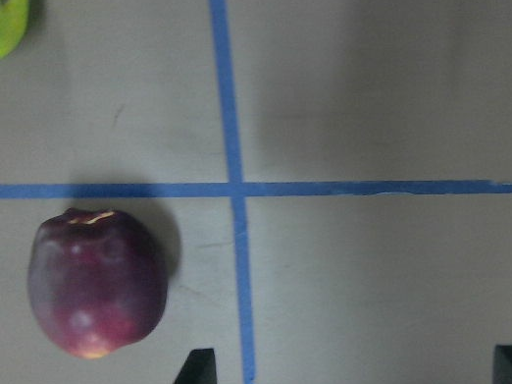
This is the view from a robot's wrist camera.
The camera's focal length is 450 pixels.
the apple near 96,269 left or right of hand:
left
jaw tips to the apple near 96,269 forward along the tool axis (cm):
9
